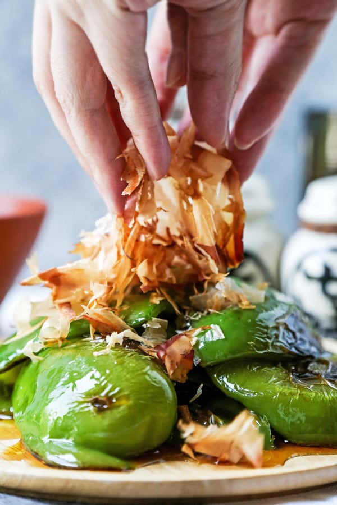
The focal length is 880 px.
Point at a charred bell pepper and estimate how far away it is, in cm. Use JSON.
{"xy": [93, 405], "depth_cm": 31.1}
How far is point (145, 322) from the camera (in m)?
0.350
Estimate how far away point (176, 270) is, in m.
0.384
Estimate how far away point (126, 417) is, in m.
0.307
